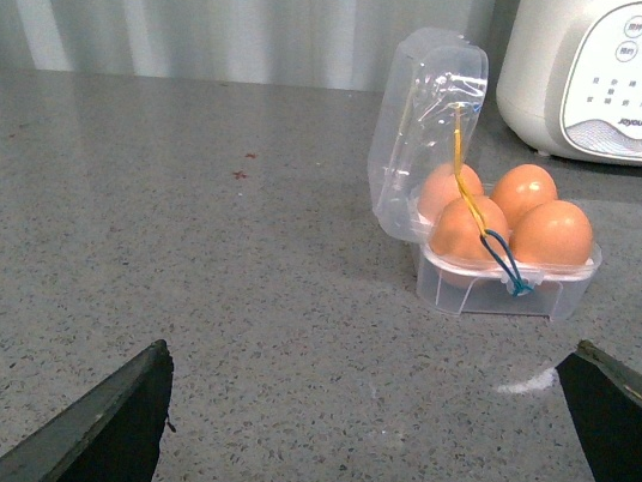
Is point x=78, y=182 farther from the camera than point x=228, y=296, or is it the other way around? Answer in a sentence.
Of point x=78, y=182 and point x=228, y=296, the one sitting further away is point x=78, y=182.
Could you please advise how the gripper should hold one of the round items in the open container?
Gently, with a light grip
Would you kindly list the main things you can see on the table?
Eggs, a clear plastic container, a white appliance
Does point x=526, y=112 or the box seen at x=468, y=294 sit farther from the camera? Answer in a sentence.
Measured from the camera, the farther of point x=526, y=112 and the box seen at x=468, y=294 is point x=526, y=112.
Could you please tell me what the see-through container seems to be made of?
It seems to be made of thin, clear plastic.
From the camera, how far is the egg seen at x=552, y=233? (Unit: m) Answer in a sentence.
The distance from the camera to the egg seen at x=552, y=233 comes out to 0.248 m.
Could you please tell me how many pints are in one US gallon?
Eight pints
